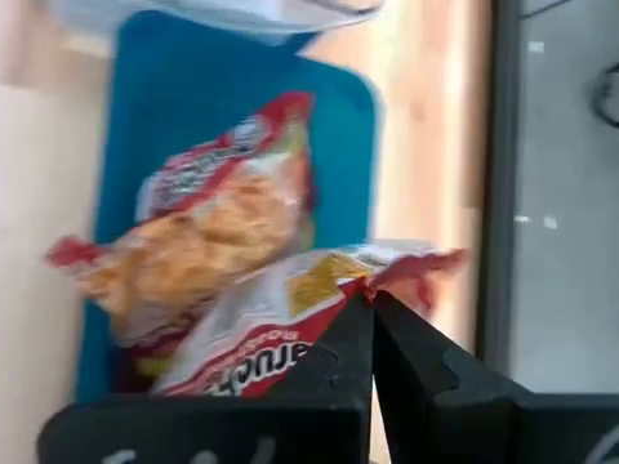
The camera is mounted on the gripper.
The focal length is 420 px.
> Report the depth difference of the point at (470,54) with respect to the point at (150,366).
0.150 m
> Along the viewing direction, how far away is the red noodle packet at (263,338)?
0.123 m
> Depth reading at the point at (41,106)?
0.212 m
> What depth does the camera see the point at (497,177) at?
0.323 m
> Estimate the depth separation of the point at (450,224) relative to the point at (267,227).
0.139 m
> I want to know how far the point at (430,85) is from the camera.
0.313 m
